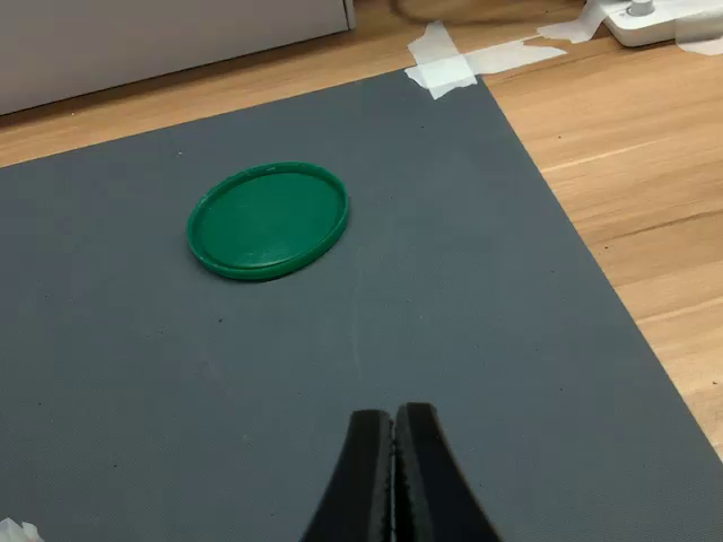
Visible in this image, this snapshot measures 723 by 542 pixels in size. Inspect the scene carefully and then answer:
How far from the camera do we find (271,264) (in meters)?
0.34

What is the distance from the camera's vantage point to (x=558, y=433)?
0.845 feet

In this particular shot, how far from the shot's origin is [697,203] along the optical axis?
0.33m

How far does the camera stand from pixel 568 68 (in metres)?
0.43

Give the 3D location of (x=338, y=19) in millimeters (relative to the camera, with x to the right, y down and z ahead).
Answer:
(-17, -183, 504)

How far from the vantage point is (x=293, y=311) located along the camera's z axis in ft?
1.06

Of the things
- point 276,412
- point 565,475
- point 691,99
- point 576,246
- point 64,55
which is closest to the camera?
point 565,475

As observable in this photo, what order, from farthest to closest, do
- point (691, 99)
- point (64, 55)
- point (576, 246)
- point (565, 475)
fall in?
point (64, 55) > point (691, 99) > point (576, 246) > point (565, 475)

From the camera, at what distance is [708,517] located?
0.23 metres

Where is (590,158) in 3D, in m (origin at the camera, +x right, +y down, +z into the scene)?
(0.121, -0.059, 0.365)

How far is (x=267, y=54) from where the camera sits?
0.51 m

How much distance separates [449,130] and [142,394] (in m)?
0.22

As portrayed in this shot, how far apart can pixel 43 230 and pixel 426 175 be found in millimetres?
221

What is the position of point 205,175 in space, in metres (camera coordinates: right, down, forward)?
(-0.094, -0.057, 0.411)

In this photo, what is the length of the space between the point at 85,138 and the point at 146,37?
0.278ft

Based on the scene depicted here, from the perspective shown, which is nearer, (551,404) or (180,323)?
(551,404)

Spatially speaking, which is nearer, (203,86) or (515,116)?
(515,116)

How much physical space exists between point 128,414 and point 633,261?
9.15 inches

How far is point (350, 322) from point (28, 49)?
0.33 meters

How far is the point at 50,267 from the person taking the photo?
374 mm

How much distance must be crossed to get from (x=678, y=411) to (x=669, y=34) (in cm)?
26.7

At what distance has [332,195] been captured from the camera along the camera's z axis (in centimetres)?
37.2

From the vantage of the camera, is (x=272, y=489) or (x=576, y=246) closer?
(x=272, y=489)
